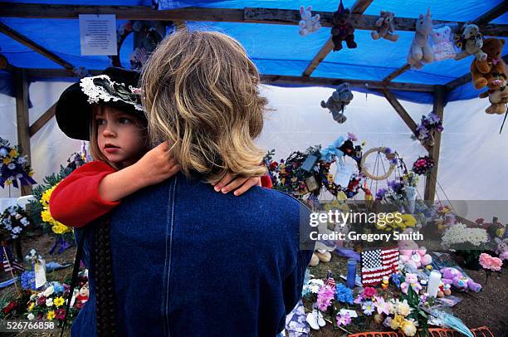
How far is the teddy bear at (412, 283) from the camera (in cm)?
207.2
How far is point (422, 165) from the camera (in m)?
3.414
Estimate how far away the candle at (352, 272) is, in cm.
209.4
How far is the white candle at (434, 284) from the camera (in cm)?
201.6
